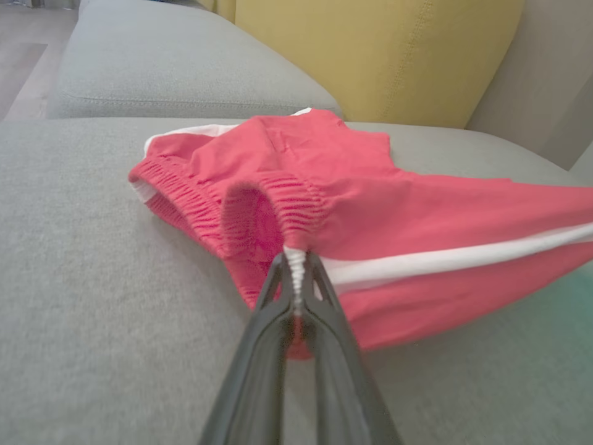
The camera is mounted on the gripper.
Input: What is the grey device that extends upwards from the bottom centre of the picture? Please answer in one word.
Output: Gripper
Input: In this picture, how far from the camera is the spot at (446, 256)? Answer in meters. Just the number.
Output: 0.131
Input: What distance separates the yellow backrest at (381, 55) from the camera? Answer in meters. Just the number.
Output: 0.629
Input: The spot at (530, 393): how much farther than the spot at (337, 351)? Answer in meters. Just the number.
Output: 0.105
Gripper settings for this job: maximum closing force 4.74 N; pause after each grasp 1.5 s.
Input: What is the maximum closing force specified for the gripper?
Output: The maximum closing force is 4.74 N.
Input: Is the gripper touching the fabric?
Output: Yes, it is.
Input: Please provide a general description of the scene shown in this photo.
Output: A gripper is holding part of a pinkish-red fabric item with white details above a grey upholstered surface. The rest of the fabric lies bunched up on the surface and extends towards the right side of the picture. A yellow cushion-like object and more grey upholstery are visible in the background.
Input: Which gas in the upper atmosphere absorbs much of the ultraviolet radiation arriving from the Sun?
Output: Ozone absorbs much of the Sun's ultraviolet radiation in the upper atmosphere.
